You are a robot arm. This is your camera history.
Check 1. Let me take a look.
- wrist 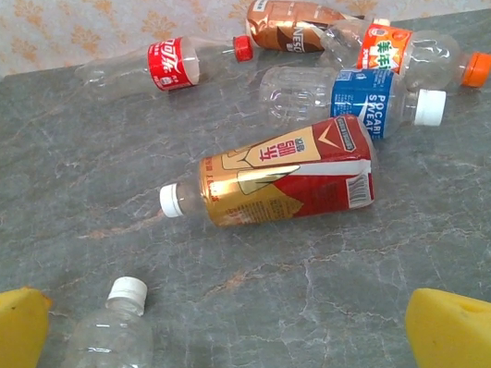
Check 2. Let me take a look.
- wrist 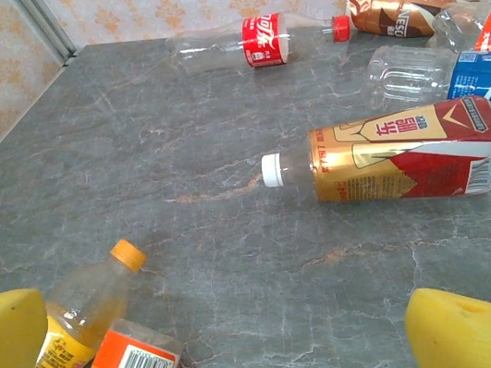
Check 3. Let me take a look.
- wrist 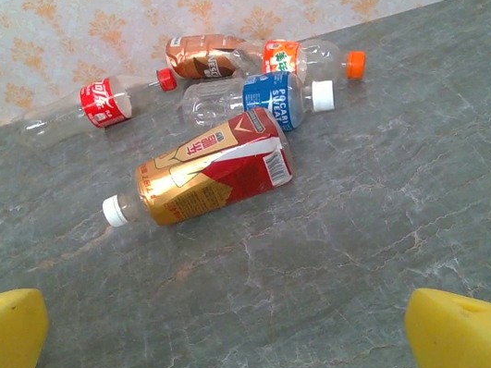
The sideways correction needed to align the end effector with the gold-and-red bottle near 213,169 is 1.1 cm left.
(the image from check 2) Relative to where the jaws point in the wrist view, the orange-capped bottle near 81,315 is 15.5 cm down.
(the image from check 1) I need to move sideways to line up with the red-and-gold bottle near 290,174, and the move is 5.0 cm right.
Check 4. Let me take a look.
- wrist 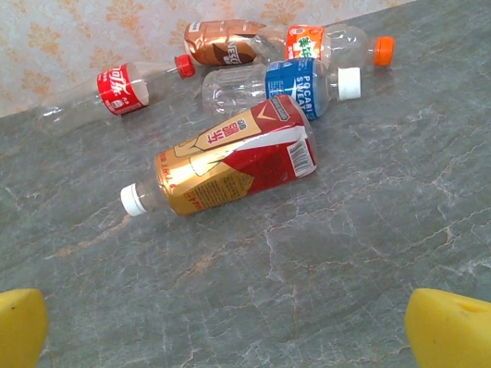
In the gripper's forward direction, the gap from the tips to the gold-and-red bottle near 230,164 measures 21.2 cm.
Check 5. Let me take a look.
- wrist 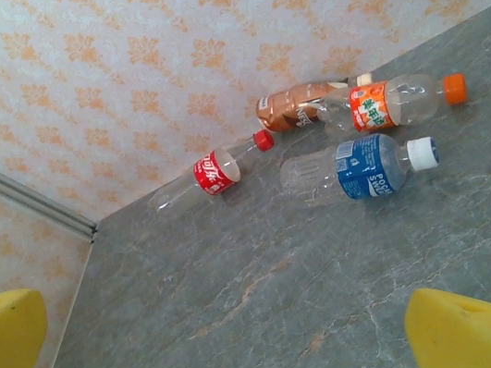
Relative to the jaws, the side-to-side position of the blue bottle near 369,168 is 14.2 cm right.
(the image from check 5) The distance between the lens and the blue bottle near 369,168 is 35.5 cm.
